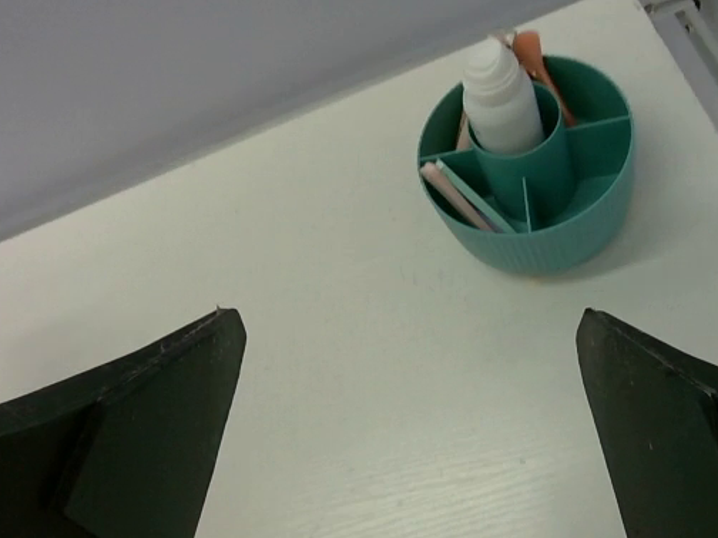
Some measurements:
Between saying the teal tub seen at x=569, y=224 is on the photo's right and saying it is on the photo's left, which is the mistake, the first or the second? the second
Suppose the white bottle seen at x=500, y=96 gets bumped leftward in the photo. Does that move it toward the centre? yes
